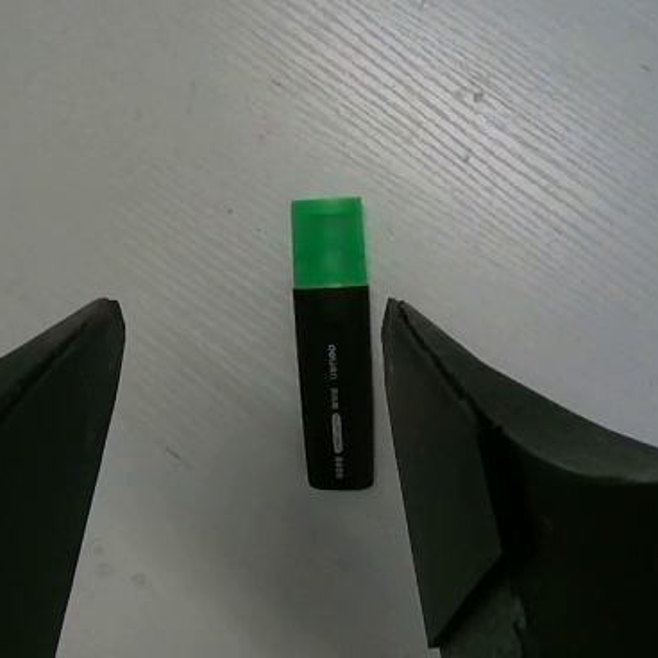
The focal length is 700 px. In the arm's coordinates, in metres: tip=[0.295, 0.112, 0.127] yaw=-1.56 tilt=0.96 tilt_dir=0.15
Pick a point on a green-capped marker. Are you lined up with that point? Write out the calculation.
Green-capped marker: at (329, 265)
Going straight down, the gripper lands at: (319, 304)
Gap right in the picture: about 0.003 m
Gap up in the picture: about 0.014 m
Picture right, in the arm's axes = (cos(yaw), sin(yaw)) = (cos(-1.56), sin(-1.56)) = (0.011, -1.000)
Picture up, in the arm's axes = (-sin(yaw), cos(yaw)) = (1.000, 0.011)
Move = gap right * picture right + gap up * picture up = 0.003 * (0.011, -1.000) + 0.014 * (1.000, 0.011) = (0.014, -0.003) m
Goal = tip + move = (0.295, 0.112) + (0.014, -0.003) = (0.309, 0.109) m
Length of the move = sqrt(0.014^2 + (-0.003)^2) = 0.014 m
Lined up (within 0.02 m)? 0.014 < 0.02, so yes
